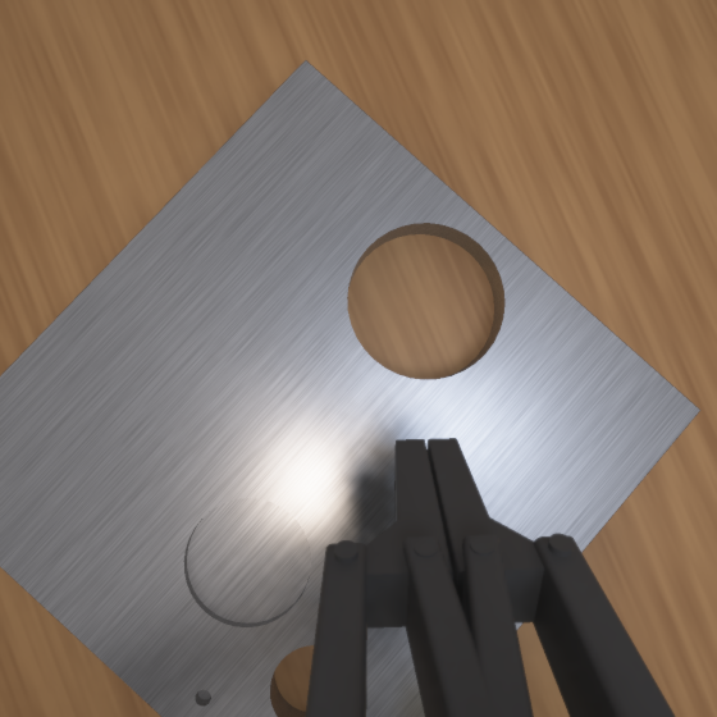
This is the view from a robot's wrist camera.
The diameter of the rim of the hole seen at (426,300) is 51 mm.
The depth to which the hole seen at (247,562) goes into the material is 3 mm.
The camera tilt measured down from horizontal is 85°.
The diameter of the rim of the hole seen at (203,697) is 5 mm.
